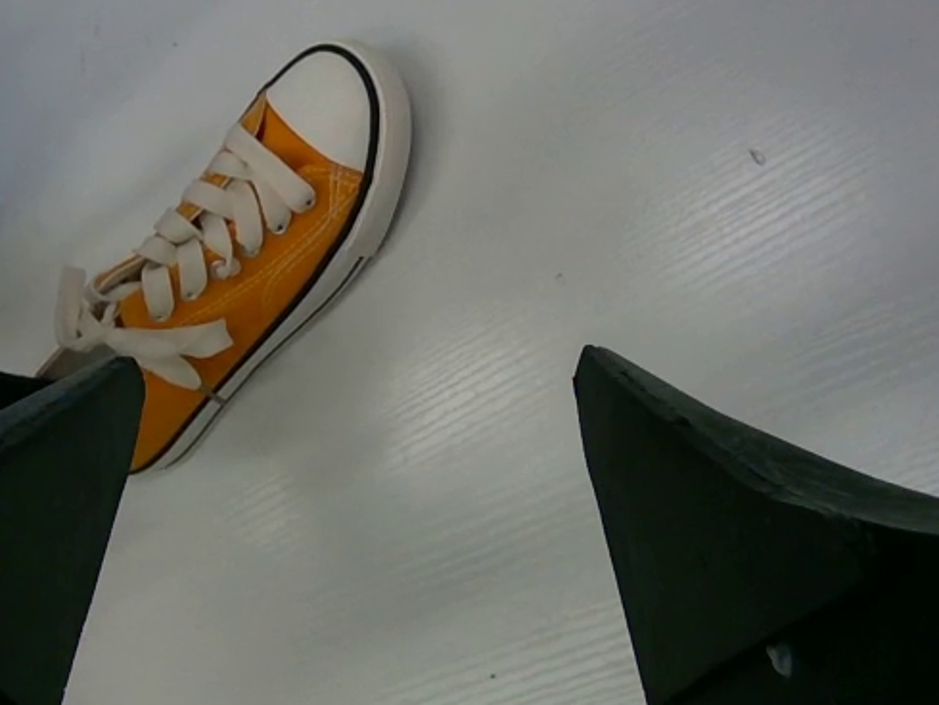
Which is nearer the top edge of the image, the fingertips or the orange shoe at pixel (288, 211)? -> the orange shoe at pixel (288, 211)
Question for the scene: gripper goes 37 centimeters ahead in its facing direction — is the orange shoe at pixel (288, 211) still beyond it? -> no
